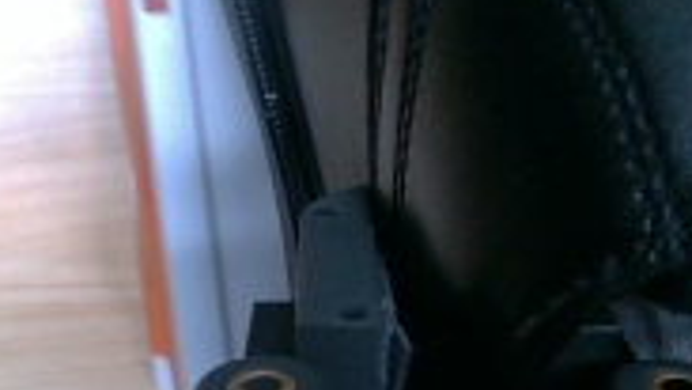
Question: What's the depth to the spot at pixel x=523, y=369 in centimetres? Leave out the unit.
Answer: 8.3

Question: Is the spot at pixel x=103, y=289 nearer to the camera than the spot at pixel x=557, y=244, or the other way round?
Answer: spot at pixel x=557, y=244

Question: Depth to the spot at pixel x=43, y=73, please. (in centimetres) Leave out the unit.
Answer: 31.3

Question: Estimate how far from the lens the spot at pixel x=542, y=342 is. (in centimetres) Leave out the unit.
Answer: 8.2

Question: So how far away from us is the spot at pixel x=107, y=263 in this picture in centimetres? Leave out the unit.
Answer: 32.5

